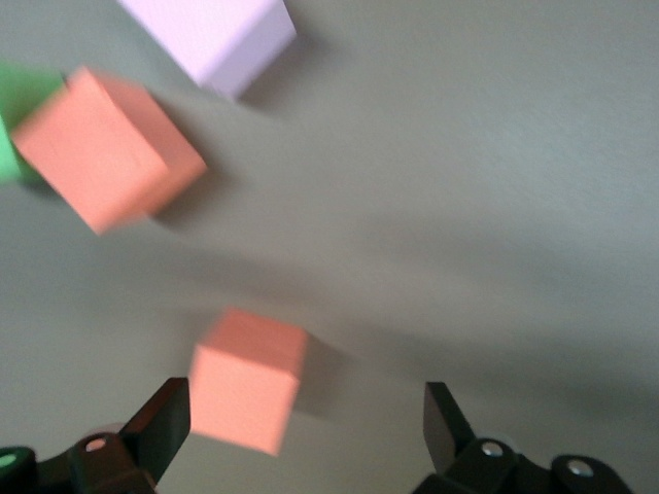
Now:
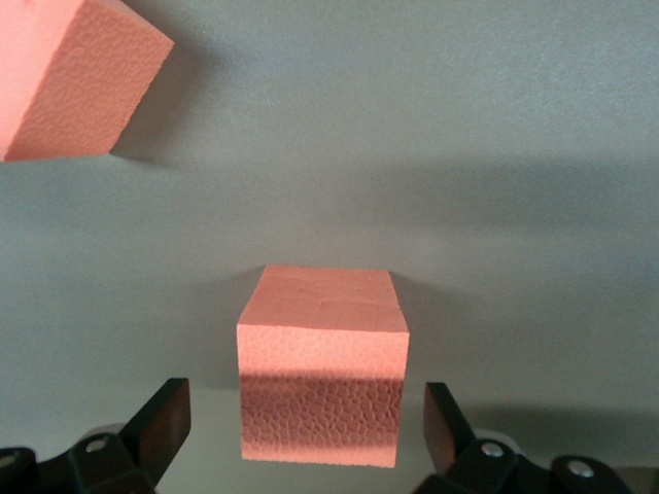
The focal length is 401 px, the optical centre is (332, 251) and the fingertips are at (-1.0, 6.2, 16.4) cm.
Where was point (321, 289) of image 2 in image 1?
[259, 335]
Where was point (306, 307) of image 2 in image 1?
[245, 345]
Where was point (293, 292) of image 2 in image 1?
[241, 333]
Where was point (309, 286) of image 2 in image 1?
[252, 331]
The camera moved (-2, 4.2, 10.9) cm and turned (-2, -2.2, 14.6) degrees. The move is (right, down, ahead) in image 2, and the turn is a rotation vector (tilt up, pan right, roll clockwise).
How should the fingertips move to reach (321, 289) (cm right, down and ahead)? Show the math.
Same point in image 1: (259, 335)
Lens distortion: small
Without the rotation = (259, 335) rotated by (2, 2.2, -14.6) degrees = (297, 334)
Shift in y = 334 - 289 = 45 px
Pixels from centre = 334 - 251 = 83 px
Depth = (focal length * move down - pixels from centre * move ahead) / shift = (401 * 4.2 - 83 * 10.9) / 45 = (1684.2 - 904.7) / 45 = 779.5 / 45 = 17.3 cm
Right of the camera = (x - centre x) * depth / focal length = (321 - 332) * 17.3 / 401 = -0.5 cm
Down from the camera = (y - centre y) * depth / focal length = (289 - 251) * 17.3 / 401 = 1.6 cm
From the fingertips = (right, down, depth) - fingertips = (-0.5, 1.6, 17.3) - (-1.0, 6.2, 16.4) = (0.5, -4.6, 0.9) cm
Between the fingers? no
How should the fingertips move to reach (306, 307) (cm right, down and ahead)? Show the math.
Same point in image 1: (245, 345)
Lens distortion: small
Without the rotation = (245, 345) rotated by (2, 2.2, -14.6) degrees = (286, 347)
Shift in y = 347 - 307 = 40 px
Pixels from centre = 347 - 251 = 96 px
Depth = (focal length * move down - pixels from centre * move ahead) / shift = (401 * 4.2 - 96 * 10.9) / 40 = (1684.2 - 1046.4) / 40 = 637.8 / 40 = 15.9 cm
Right of the camera = (x - centre x) * depth / focal length = (306 - 332) * 15.9 / 401 = -1.0 cm
Down from the camera = (y - centre y) * depth / focal length = (307 - 251) * 15.9 / 401 = 2.2 cm
From the fingertips = (right, down, depth) - fingertips = (-1.0, 2.2, 15.9) - (-1.0, 6.2, 16.4) = (0.0, -4.0, -0.5) cm
Between the fingers? no
